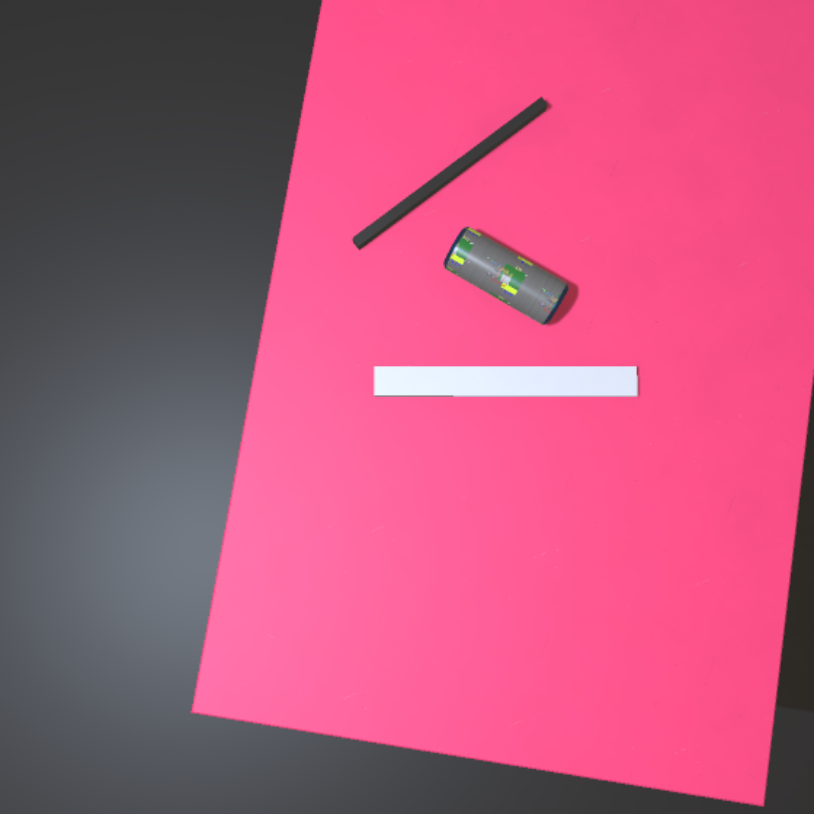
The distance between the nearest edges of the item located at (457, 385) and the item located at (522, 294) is 4.6 cm.
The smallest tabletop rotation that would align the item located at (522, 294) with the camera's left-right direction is 30 degrees.
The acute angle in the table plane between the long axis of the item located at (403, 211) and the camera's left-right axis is 38 degrees.
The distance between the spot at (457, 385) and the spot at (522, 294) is 12.4 cm.
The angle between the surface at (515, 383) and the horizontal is 0 degrees.
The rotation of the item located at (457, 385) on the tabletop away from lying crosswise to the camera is 0 degrees.
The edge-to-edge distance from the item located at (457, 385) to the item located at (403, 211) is 13.6 cm.
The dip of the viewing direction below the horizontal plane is 84 degrees.
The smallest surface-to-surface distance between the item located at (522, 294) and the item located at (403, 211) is 5.8 cm.
